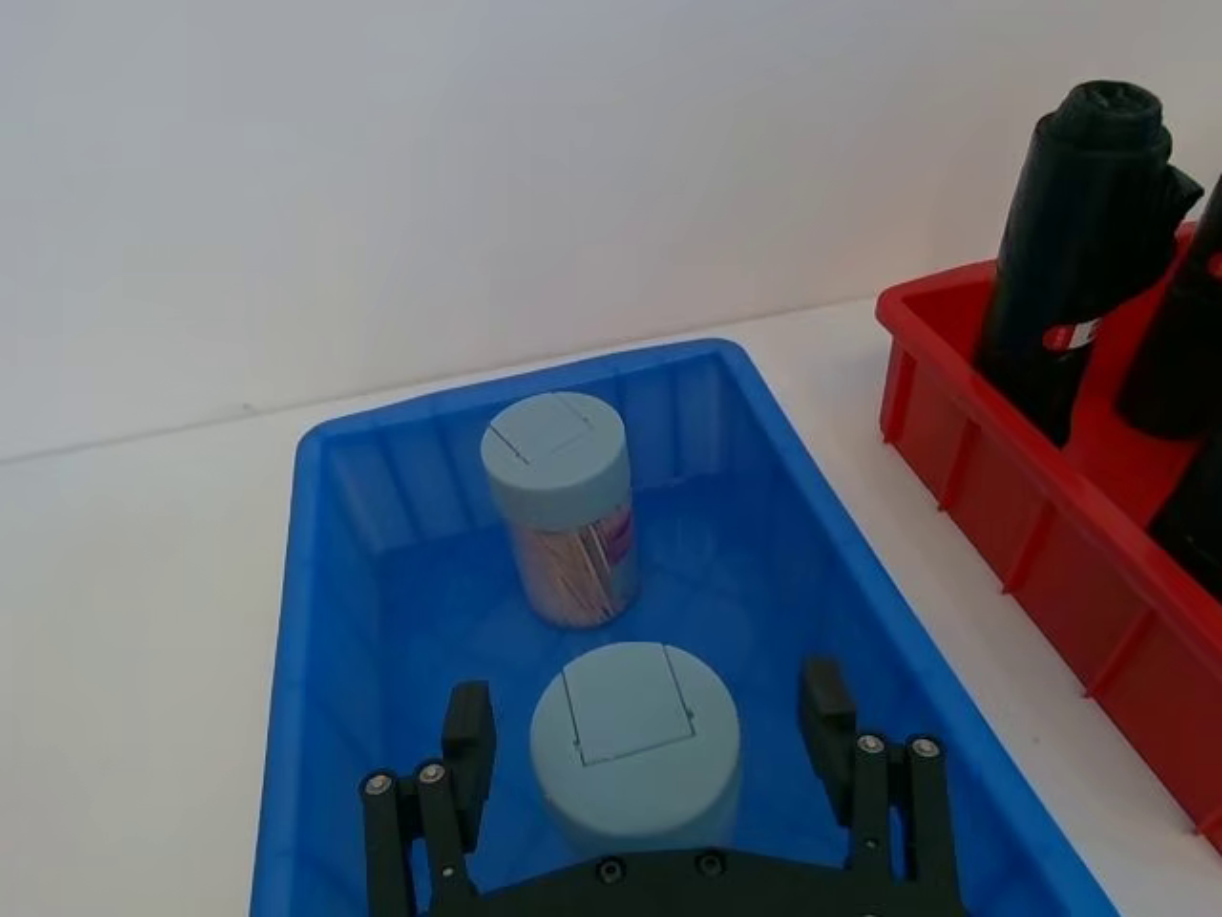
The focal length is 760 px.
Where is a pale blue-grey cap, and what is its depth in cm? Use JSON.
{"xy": [554, 449], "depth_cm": 24.2}
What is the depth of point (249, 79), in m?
0.306
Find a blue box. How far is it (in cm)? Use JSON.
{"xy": [760, 577], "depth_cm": 29.8}
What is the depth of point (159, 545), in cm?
34.1
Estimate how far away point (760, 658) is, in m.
0.273
